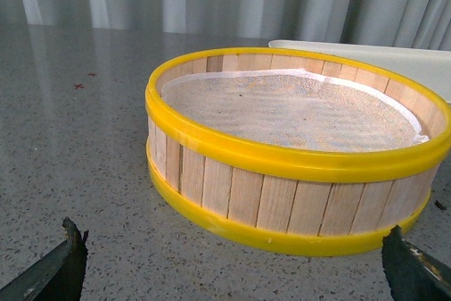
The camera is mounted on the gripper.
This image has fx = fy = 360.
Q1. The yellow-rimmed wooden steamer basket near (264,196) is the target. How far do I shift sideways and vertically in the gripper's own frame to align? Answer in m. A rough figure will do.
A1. right: 0.03 m / down: 0.04 m

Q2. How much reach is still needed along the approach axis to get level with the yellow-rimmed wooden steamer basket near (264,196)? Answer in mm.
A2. 83 mm

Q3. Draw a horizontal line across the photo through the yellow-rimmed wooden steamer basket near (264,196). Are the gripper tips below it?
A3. yes

